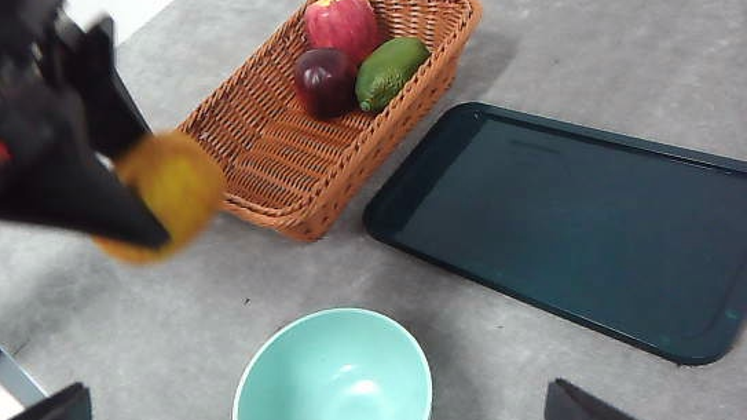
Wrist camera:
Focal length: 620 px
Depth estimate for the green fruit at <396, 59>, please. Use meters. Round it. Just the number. 0.53
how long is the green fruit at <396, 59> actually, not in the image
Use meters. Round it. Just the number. 0.07
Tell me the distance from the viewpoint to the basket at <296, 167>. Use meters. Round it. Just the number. 0.57
